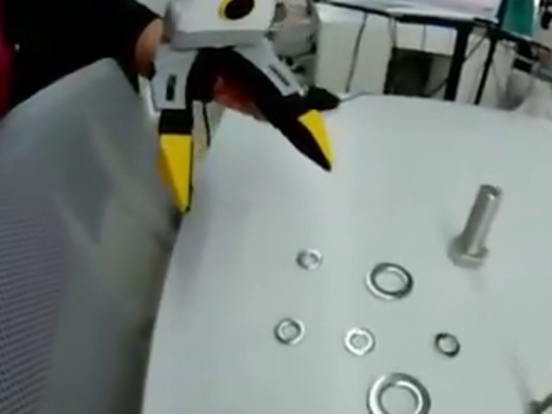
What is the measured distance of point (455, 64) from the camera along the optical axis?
0.82 meters

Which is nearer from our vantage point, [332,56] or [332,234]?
[332,234]

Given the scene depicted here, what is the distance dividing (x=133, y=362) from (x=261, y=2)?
0.25m

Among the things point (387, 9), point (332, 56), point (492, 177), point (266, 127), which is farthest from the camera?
point (332, 56)

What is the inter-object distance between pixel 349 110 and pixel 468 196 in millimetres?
257

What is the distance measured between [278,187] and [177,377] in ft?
0.68

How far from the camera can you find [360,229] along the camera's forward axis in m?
0.29

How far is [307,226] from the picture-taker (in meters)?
0.30

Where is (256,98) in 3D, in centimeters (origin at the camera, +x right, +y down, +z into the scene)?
(-1.9, -8.7, 28.1)

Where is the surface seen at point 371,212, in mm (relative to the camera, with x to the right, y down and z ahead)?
(84, 5, 310)

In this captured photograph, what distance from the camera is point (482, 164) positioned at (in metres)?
0.39

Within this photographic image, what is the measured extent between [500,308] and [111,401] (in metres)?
0.27

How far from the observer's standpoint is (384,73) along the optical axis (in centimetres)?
190.1

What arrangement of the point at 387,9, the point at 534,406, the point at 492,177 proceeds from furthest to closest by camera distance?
the point at 387,9 > the point at 492,177 > the point at 534,406

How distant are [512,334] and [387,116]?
38.8cm

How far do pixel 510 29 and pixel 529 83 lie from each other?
547 millimetres

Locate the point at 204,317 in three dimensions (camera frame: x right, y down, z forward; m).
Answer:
(-0.050, 0.070, 0.229)

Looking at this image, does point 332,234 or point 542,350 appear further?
point 332,234

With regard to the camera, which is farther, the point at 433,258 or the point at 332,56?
the point at 332,56

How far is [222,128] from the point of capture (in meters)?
0.48

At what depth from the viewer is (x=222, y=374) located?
0.633 feet

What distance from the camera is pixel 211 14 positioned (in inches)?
8.22

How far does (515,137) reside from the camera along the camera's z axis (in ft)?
1.58
